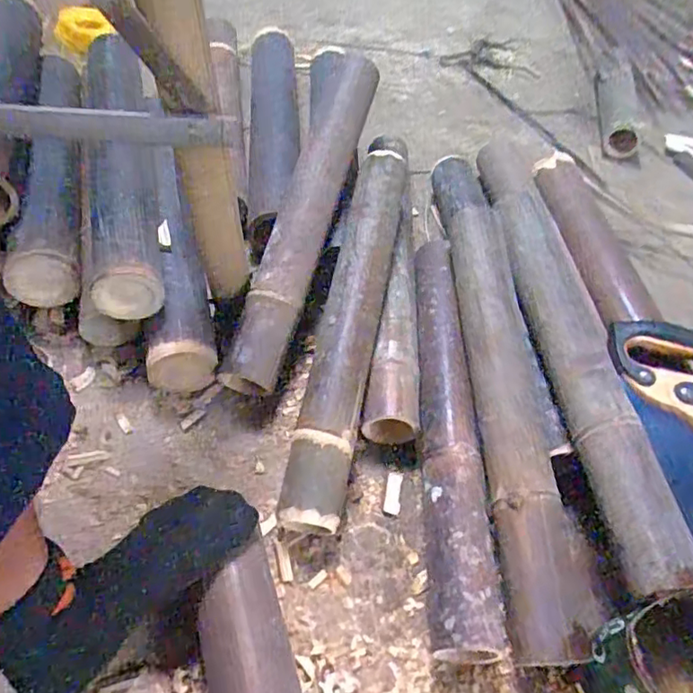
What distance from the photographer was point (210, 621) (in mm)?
521

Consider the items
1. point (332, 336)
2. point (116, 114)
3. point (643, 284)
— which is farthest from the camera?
point (643, 284)

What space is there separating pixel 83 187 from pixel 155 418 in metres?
0.260

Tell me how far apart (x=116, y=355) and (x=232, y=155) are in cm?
27.6

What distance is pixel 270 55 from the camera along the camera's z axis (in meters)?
1.075

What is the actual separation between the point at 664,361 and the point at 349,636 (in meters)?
0.433

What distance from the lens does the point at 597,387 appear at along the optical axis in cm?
61.0

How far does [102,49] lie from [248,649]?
48.0 cm

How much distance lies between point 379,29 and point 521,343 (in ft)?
2.548

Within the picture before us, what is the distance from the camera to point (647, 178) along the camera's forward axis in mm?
984

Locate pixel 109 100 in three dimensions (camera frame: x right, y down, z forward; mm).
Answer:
(-189, -196, 478)

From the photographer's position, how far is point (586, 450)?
22.88 inches

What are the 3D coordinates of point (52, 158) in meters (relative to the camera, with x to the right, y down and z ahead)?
(-0.277, -0.177, 0.563)

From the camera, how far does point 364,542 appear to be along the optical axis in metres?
0.616

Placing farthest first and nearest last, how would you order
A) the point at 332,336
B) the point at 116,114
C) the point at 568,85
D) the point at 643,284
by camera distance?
the point at 568,85
the point at 643,284
the point at 332,336
the point at 116,114

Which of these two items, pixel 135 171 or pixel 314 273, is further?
pixel 314 273

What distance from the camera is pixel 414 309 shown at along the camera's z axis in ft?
2.435

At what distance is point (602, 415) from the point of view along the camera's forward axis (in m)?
0.596

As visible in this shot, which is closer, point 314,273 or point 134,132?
point 134,132

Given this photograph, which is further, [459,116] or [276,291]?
[459,116]

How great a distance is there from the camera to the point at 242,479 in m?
0.649

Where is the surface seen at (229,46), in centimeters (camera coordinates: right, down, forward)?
(-18.5, -47.5, 94.6)

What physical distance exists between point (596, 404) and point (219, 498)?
0.381 metres
